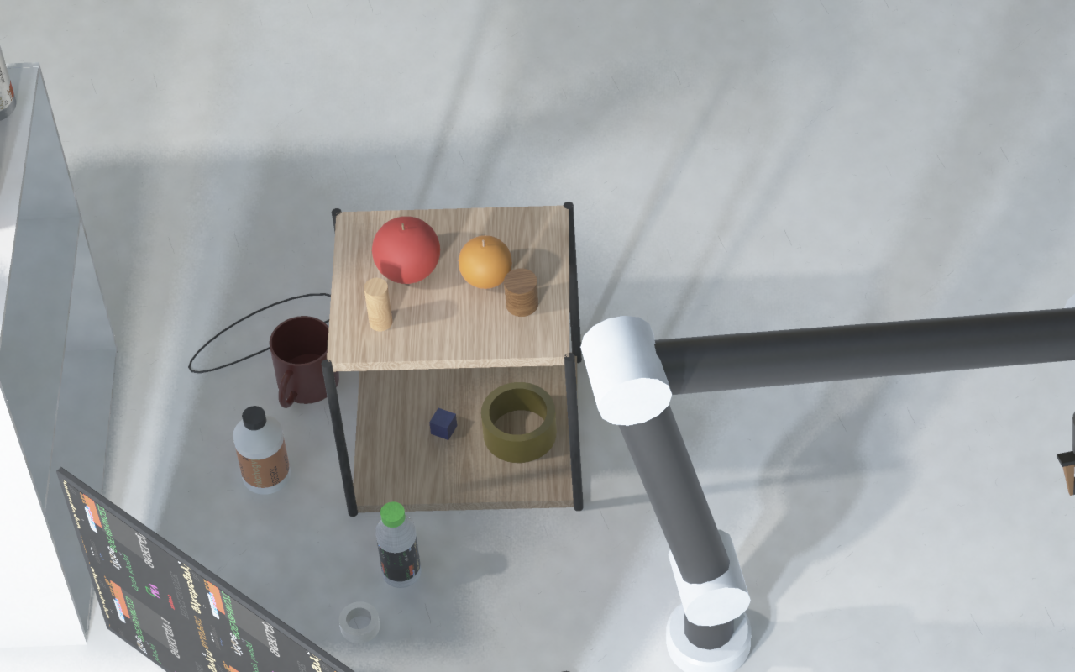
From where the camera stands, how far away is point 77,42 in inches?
158.56

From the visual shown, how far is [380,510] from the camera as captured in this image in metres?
3.299

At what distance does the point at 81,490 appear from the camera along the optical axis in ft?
9.838

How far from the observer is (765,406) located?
3.538 metres

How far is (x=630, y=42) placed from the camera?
3.973 m

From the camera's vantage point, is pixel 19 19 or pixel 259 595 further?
pixel 19 19

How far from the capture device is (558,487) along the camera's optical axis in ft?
11.326

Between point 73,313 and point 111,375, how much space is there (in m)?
0.101

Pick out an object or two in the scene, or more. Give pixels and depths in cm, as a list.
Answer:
- mug (300, 359): 362.0 cm
- bottle (397, 547): 331.4 cm

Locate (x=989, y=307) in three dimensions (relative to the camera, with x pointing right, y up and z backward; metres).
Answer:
(0.618, 0.040, -3.626)

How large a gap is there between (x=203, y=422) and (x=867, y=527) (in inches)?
35.28

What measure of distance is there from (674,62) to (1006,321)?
1063 mm

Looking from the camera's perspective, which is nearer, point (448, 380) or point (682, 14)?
point (448, 380)

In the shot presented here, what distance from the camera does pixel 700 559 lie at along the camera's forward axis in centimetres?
310.5

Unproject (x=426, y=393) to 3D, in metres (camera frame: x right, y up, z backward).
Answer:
(-0.149, -0.077, -3.558)

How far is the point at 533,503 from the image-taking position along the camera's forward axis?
3.445m

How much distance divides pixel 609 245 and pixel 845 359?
856 millimetres

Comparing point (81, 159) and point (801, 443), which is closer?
point (801, 443)
